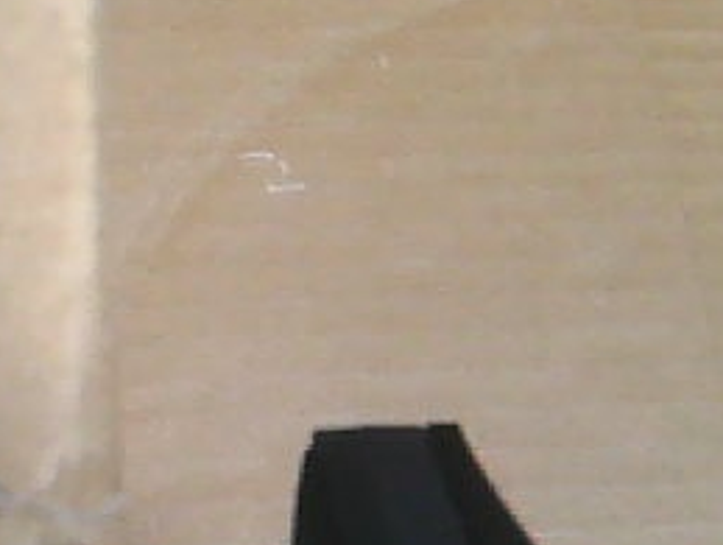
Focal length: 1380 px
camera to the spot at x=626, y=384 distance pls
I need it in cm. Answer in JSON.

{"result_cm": 31.7}

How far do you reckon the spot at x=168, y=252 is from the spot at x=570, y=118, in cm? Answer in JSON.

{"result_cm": 9.8}

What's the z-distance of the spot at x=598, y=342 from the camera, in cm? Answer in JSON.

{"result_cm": 31.5}

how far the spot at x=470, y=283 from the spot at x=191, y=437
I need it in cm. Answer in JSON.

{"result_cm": 6.9}

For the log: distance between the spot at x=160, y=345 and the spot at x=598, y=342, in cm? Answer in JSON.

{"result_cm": 9.3}

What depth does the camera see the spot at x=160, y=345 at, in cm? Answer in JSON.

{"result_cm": 29.7}

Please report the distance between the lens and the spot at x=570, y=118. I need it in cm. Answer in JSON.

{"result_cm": 33.2}

